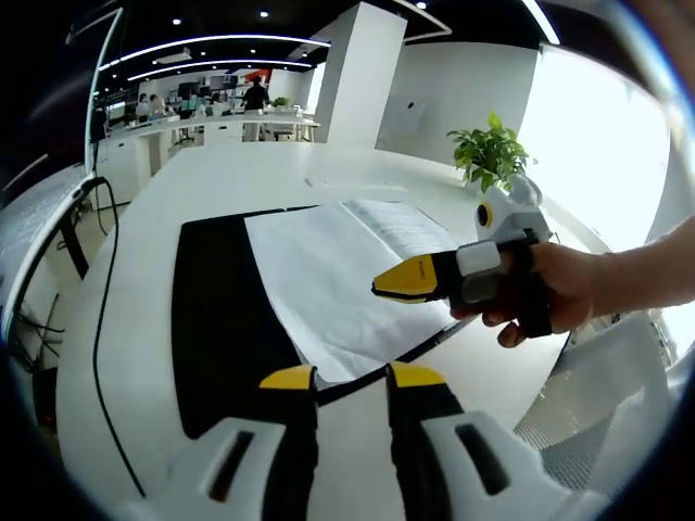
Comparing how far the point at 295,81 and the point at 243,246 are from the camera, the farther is the point at 295,81.
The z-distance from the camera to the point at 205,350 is 16.4 cm.
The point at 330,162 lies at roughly 72.6 cm from the camera.
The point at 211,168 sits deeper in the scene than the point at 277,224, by 18.3 cm.
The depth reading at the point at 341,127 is 258.6 cm.
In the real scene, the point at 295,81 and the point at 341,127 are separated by 480.1 cm, point to point.
